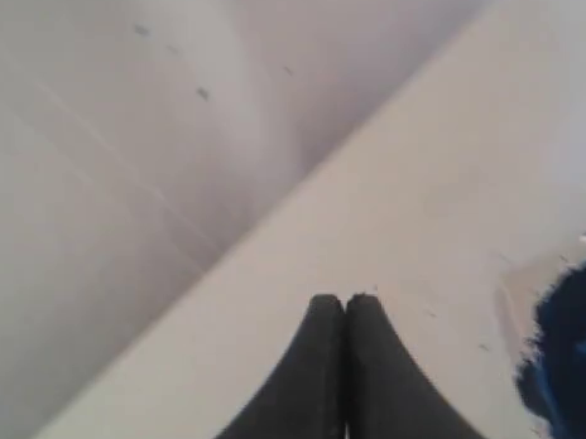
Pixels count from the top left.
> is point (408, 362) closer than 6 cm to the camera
No
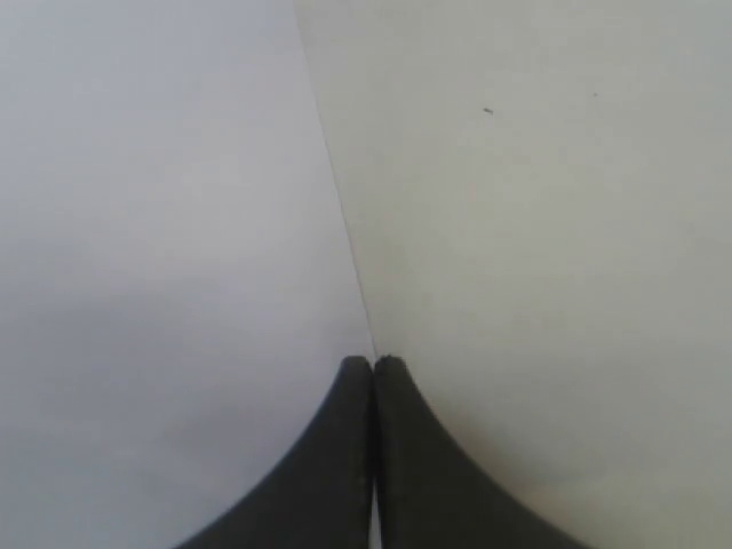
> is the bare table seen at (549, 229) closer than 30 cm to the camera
Yes
